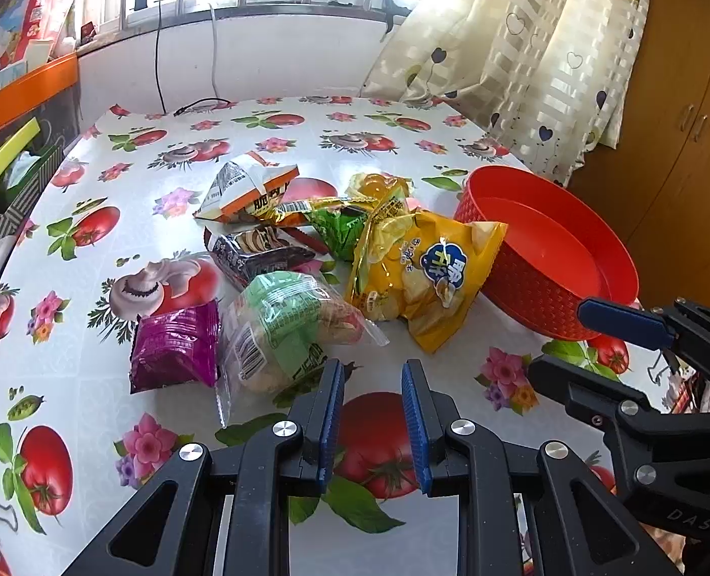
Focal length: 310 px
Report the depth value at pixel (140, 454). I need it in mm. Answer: 133 millimetres.
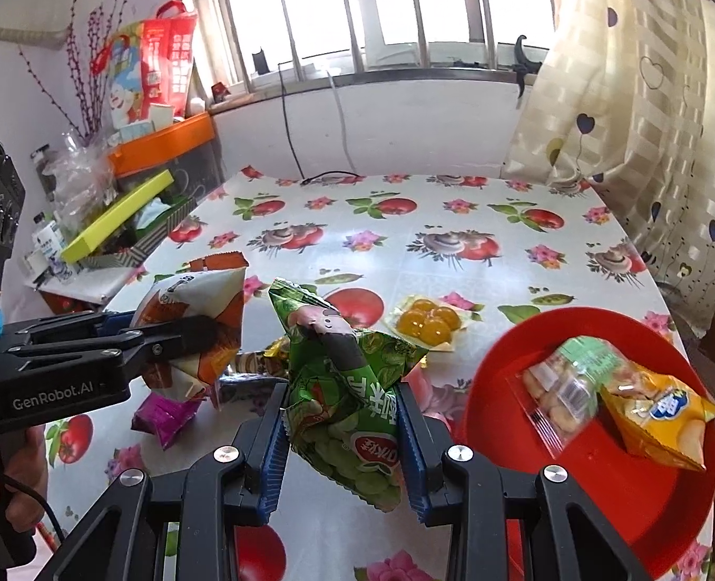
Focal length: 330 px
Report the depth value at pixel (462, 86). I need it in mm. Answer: 530 millimetres.
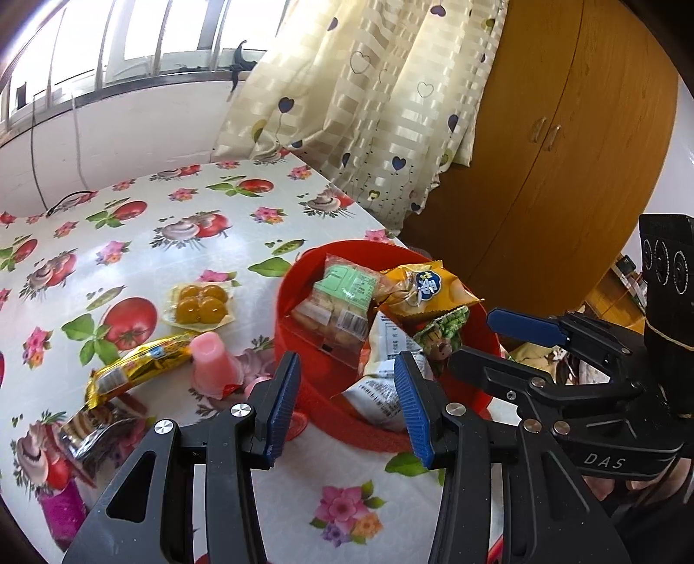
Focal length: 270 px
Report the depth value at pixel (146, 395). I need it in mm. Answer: 162 millimetres.
